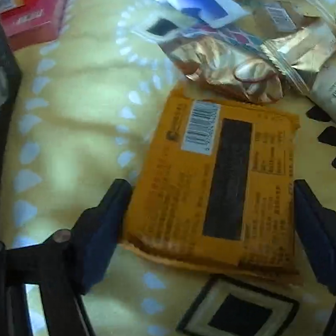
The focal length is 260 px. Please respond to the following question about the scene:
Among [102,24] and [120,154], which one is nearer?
[120,154]

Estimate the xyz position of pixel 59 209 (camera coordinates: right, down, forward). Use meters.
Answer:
(-0.054, 0.022, 0.118)

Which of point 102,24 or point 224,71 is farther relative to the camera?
point 102,24

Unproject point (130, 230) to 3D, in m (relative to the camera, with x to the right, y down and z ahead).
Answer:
(-0.016, 0.026, 0.103)

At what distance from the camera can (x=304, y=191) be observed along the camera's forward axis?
95 mm

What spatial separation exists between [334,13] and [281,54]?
13.7 centimetres

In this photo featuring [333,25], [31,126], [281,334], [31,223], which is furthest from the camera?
[333,25]

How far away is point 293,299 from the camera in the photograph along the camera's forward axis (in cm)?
8.7

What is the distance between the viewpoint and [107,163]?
129mm

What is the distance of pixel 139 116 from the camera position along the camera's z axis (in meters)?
0.143

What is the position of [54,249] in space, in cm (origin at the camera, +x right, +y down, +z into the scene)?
(-3.8, 2.8, 7.5)

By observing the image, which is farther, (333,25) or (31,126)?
(333,25)

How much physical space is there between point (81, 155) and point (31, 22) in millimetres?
146

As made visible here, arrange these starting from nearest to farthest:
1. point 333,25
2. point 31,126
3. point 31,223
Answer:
point 31,223 → point 31,126 → point 333,25

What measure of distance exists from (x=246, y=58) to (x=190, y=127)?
5.4cm

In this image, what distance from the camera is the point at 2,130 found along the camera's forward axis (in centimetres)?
13.8

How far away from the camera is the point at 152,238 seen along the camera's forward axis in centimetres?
10.1

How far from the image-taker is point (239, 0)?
167 mm

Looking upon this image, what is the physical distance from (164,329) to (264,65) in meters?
0.142

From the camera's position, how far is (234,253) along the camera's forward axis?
0.313 ft

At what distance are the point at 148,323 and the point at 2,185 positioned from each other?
0.352 feet

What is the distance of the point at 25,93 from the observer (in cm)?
15.5

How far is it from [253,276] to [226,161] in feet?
0.172
